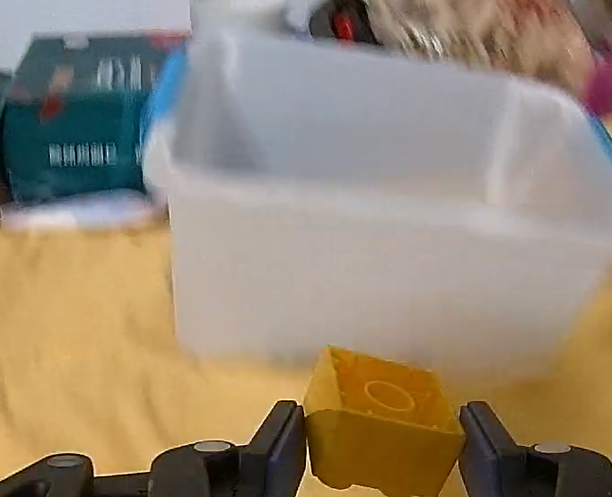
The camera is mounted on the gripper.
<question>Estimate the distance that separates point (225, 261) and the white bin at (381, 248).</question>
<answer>0.080 metres</answer>
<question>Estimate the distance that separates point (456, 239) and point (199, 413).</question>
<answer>0.167 metres</answer>
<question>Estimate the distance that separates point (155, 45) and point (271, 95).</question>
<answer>0.249 metres</answer>
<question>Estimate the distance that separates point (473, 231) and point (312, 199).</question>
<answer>0.078 metres</answer>
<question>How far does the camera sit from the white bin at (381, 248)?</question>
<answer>0.330 metres</answer>
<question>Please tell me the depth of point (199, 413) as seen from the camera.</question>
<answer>0.359 metres</answer>
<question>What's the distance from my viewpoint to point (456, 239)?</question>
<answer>0.325 metres</answer>
